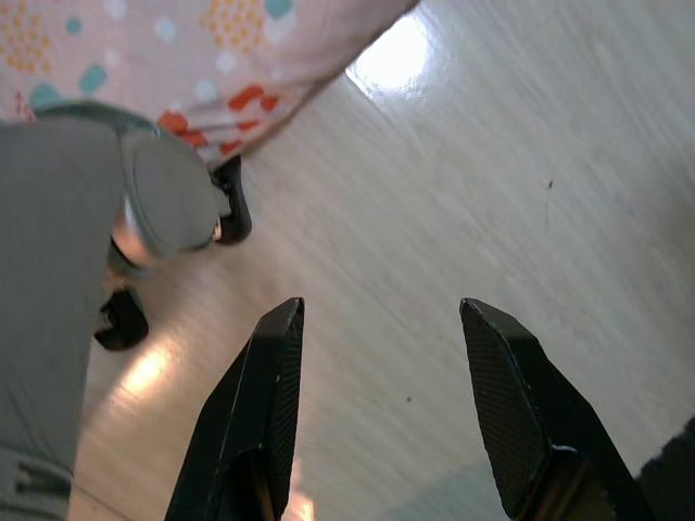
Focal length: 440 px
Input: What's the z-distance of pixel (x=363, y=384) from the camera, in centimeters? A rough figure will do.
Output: 68
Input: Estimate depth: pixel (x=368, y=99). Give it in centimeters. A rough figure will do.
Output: 58
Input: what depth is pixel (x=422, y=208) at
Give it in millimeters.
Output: 614
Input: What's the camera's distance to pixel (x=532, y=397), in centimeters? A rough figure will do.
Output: 7
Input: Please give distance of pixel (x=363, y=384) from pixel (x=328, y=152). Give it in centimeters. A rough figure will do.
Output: 35
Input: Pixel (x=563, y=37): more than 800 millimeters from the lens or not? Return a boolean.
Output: False
